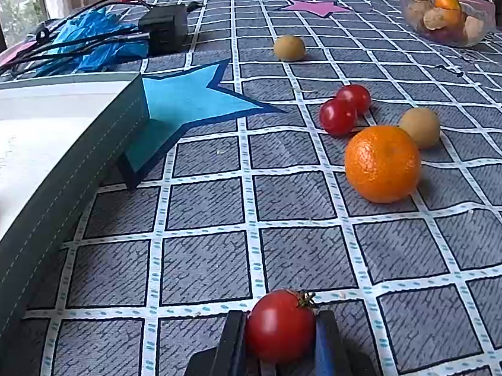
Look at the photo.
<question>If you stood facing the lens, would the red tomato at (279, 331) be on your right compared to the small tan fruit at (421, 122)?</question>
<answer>yes</answer>
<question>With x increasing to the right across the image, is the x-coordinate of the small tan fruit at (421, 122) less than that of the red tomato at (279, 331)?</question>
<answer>no</answer>
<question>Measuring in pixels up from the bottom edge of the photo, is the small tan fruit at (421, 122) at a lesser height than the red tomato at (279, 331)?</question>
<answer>no</answer>
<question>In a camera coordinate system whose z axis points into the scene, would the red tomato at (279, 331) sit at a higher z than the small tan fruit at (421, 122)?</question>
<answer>no</answer>
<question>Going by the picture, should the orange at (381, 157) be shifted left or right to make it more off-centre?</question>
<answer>right</answer>
